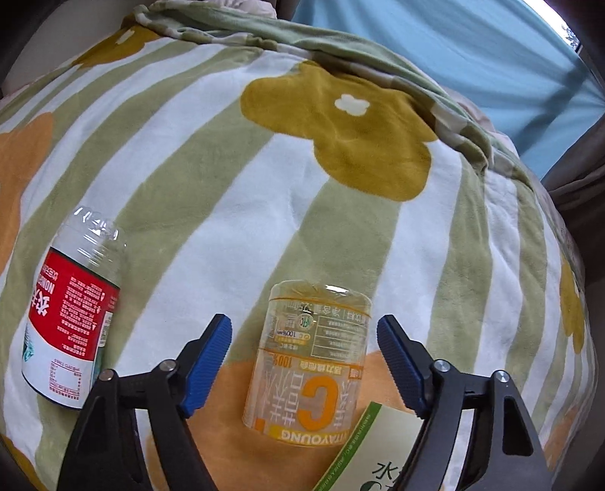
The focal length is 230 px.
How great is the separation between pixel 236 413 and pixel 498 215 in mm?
377

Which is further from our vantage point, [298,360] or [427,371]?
[298,360]

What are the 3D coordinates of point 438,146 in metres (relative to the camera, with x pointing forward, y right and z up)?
(0.240, 0.177, 0.146)

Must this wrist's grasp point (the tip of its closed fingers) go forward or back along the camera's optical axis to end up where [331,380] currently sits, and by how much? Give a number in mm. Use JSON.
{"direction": "back", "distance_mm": 36}

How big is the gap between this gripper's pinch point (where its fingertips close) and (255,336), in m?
0.039

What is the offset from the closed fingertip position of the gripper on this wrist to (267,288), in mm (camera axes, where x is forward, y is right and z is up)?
(29, -25, 16)

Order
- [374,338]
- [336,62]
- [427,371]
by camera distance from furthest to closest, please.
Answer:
1. [336,62]
2. [374,338]
3. [427,371]

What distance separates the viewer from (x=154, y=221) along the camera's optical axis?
0.156 m

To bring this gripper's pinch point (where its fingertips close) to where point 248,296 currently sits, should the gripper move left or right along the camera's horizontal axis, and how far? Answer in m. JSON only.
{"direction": "left", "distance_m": 0.037}

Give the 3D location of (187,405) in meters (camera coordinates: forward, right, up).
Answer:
(0.057, -0.037, -0.048)

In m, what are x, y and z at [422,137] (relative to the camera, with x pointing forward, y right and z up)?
(0.240, 0.154, 0.155)

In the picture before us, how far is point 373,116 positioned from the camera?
0.238 meters

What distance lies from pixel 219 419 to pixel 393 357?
0.116 metres

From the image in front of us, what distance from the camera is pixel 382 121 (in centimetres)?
23.7

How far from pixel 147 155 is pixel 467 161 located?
399 millimetres

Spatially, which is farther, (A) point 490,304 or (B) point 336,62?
(B) point 336,62

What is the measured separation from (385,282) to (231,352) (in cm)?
12.6

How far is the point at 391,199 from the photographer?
207 mm

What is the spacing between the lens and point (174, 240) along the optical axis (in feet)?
0.510

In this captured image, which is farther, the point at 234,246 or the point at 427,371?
the point at 234,246

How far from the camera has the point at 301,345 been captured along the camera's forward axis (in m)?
0.100

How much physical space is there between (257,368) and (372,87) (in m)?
0.360

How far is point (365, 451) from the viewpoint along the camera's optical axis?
0.093 m

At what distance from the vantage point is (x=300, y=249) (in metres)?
0.173

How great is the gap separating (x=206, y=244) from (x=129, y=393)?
0.121m

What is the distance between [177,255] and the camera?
153 millimetres

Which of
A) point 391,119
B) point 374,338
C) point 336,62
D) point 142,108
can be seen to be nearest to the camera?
point 374,338
